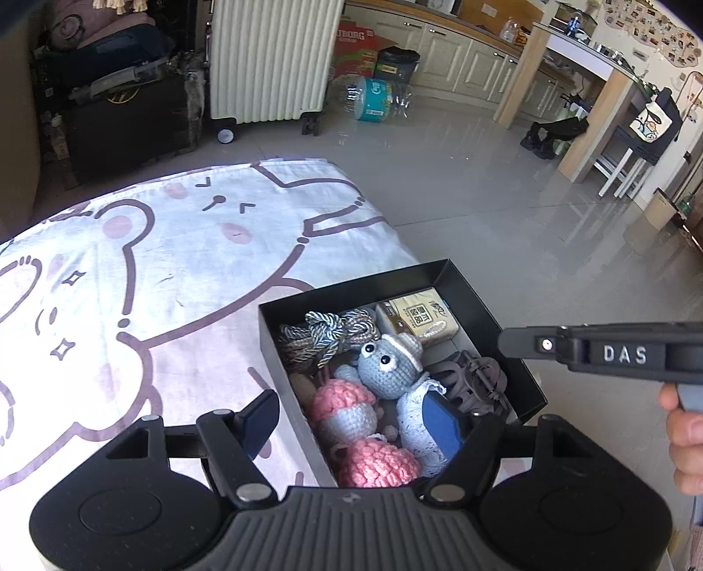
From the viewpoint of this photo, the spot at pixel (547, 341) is 129 mm away.
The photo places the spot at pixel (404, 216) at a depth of 751 mm.
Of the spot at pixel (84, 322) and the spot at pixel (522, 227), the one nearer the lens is the spot at pixel (84, 322).
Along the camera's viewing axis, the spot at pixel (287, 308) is 262 mm out.
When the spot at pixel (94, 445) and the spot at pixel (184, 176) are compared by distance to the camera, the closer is the spot at pixel (94, 445).
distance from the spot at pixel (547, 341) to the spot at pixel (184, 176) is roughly 488 mm
